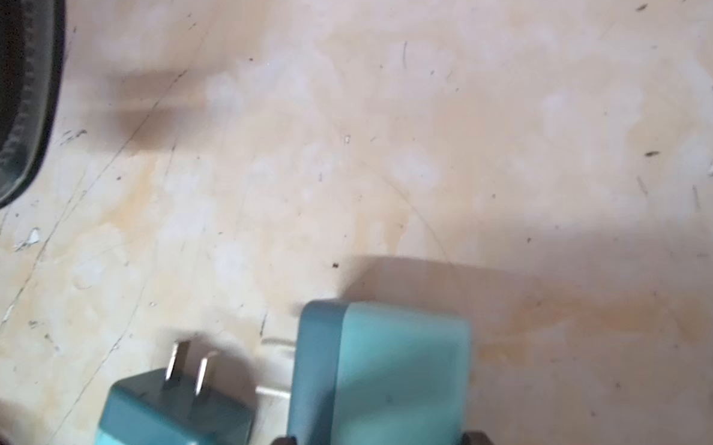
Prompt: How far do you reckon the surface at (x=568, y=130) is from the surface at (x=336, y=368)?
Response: I get 9.3 cm.

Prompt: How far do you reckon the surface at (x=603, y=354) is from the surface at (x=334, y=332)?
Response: I get 7.5 cm.

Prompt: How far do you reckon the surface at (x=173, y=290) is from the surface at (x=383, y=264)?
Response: I get 8.5 cm.

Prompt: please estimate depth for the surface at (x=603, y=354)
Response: 10.8 cm, roughly.

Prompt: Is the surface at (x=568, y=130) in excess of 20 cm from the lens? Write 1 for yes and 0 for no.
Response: 0

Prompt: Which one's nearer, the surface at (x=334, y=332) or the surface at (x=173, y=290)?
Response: I'd say the surface at (x=334, y=332).

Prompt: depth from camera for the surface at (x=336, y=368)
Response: Depth: 10.3 cm.

